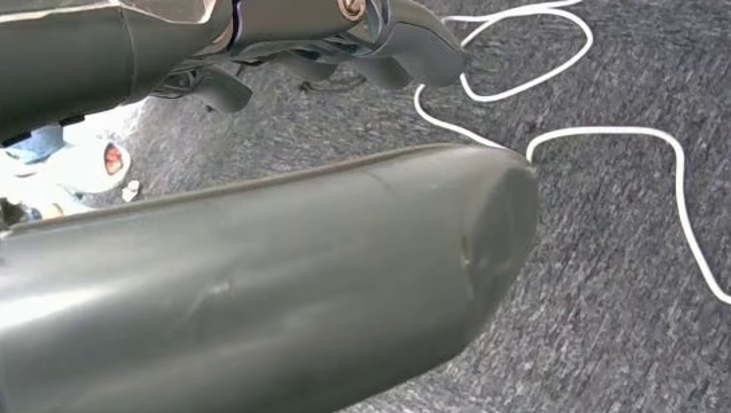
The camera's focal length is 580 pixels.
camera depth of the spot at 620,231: 25.2 in
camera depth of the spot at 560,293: 25.2 in
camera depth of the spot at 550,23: 32.3 in
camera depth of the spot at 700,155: 25.0 in
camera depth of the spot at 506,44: 33.2 in
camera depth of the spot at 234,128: 42.9 in
